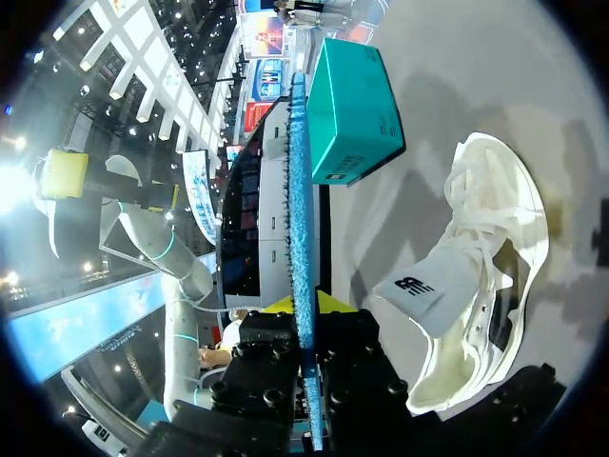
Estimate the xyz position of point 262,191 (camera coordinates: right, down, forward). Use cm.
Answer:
(-61.0, -36.0, 258.2)

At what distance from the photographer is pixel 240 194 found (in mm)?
2606

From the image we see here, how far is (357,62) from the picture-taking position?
33.8cm

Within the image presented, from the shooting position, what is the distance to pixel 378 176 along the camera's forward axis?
464 mm

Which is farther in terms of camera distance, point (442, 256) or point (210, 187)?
point (210, 187)

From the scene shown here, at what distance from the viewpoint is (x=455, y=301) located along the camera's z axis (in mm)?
90

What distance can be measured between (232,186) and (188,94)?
20.606 ft

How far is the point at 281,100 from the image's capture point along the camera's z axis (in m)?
2.740

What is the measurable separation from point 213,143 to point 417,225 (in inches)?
303.92

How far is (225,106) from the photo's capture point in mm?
6543

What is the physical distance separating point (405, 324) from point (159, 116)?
296.61 inches

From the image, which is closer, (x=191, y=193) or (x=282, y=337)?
(x=282, y=337)

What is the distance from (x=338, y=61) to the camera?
0.329 m

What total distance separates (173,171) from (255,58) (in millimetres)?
5240

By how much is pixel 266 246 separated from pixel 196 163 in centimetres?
527.7

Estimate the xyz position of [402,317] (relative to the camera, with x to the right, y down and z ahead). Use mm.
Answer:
(192, 202, 347)

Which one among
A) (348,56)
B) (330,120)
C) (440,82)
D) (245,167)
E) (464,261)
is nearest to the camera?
(464,261)

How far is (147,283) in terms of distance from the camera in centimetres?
432.2

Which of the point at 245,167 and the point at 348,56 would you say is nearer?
the point at 348,56

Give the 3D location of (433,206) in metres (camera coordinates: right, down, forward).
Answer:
(0.197, -0.021, 0.275)

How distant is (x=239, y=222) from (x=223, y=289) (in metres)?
0.986

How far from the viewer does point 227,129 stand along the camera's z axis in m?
6.629

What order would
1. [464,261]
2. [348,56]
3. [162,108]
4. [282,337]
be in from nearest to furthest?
[282,337] < [464,261] < [348,56] < [162,108]
